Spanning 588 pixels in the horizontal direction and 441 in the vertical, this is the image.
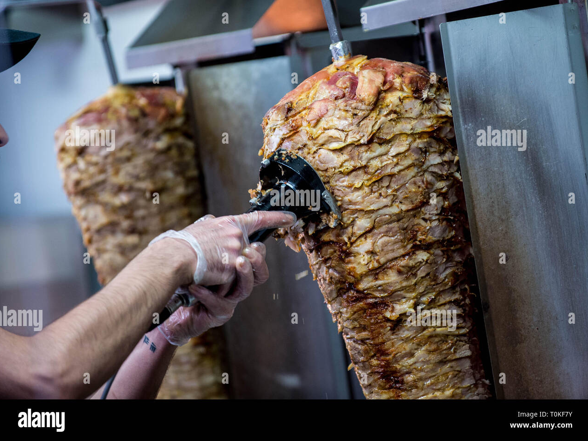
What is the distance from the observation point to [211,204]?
5.81 feet

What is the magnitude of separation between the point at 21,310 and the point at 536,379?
7.34 ft

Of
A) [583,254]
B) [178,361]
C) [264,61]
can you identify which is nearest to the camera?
[583,254]

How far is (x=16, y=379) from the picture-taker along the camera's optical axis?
0.77 metres

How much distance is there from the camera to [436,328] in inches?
39.7

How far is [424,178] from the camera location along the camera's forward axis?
985 mm

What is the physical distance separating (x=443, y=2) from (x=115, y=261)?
1253 mm

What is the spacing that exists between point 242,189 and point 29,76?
1.59m

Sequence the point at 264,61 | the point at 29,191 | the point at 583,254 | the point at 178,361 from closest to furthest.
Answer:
the point at 583,254, the point at 264,61, the point at 178,361, the point at 29,191

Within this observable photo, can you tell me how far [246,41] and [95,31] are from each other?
586 mm

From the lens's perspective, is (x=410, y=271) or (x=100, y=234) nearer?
(x=410, y=271)

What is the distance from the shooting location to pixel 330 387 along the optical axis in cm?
158

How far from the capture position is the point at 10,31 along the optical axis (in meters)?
1.15

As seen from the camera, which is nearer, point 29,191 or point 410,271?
point 410,271

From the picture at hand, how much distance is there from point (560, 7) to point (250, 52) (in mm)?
918

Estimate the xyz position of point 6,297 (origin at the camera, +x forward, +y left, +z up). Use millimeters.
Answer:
(2372, 1303, -350)

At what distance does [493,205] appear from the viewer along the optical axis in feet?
3.14

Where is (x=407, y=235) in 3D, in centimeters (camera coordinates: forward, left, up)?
(99, -22, -3)

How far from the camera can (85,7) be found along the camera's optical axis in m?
2.44

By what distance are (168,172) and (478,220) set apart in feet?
3.56

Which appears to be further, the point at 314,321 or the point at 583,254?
the point at 314,321

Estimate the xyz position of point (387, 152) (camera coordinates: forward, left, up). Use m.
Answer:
(0.97, -0.17, 0.13)

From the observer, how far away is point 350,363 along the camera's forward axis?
5.23ft
